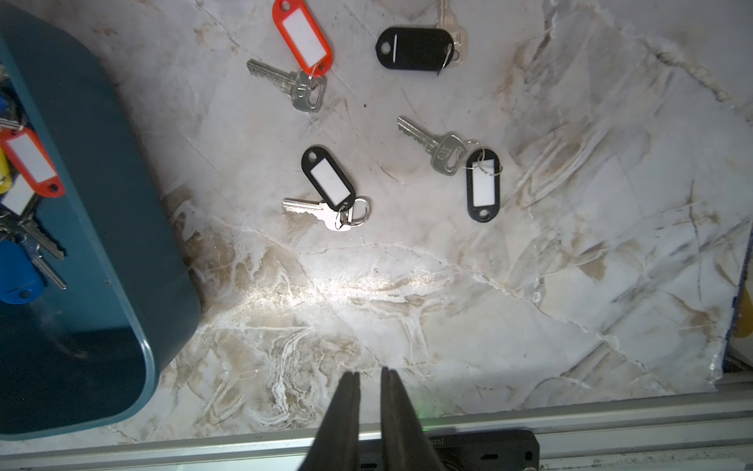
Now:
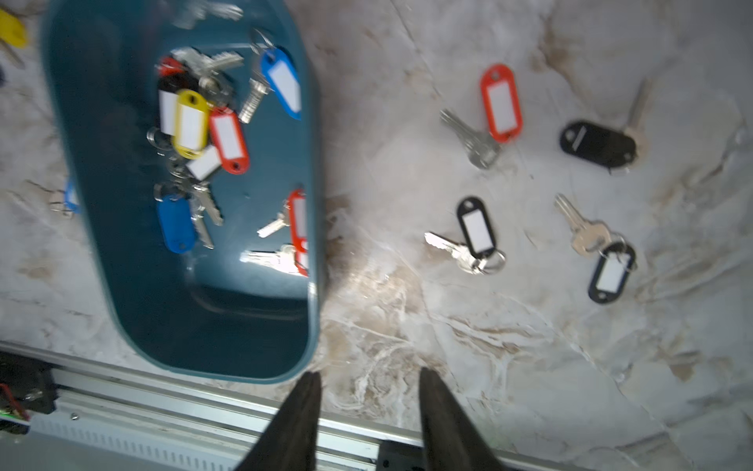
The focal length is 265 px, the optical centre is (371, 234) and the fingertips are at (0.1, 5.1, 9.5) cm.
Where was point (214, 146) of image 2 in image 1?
[20, 173]
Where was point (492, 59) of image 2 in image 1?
out of view
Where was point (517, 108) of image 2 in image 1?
[320, 33]
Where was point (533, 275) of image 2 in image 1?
[407, 212]
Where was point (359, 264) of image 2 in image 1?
[227, 258]
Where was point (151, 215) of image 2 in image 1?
out of view
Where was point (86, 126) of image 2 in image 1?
out of view
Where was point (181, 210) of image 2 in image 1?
[10, 254]
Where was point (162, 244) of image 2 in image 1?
out of view
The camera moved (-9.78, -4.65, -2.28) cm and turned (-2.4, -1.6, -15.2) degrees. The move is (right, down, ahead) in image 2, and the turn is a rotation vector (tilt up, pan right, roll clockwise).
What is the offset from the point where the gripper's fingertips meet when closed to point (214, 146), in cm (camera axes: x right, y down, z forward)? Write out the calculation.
Same point in image 1: (20, 173)
Lens distortion: small
Corrected for the turn = (20, 173) rotated by (2.4, 1.6, 15.2) degrees = (63, 76)
Parallax in x = 63 - 214 = -151 px
Pixels from centre = 63 - 371 = -308 px
Depth = (focal length * move right - pixels from centre * move ahead) / parallax = (265 * (-9.78) - (-308) * (-2.28)) / (-151) = (-2591.7 - 702.24) / (-151) = -3293.94 / (-151) = 21.8 cm
Right of the camera: about -12.9 cm
Down from the camera: about -6.7 cm
From the fingertips = (right, down, depth) - fingertips = (-12.9, -6.7, 21.8) - (0.1, 5.1, 9.5) = (-13.0, -11.8, 12.3) cm
If I closed now, would that point be between the fingertips? no
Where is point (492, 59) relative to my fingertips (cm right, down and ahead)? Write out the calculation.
Same point in image 1: out of view, so can't triangulate
Estimated depth: about 18.3 cm
Right of the camera: about 8.4 cm
Down from the camera: about -11.3 cm
From the fingertips = (right, down, depth) - fingertips = (8.4, -11.3, 18.3) - (0.1, 5.1, 9.5) = (8.3, -16.4, 8.8) cm
If I closed now, would that point be between the fingertips? no
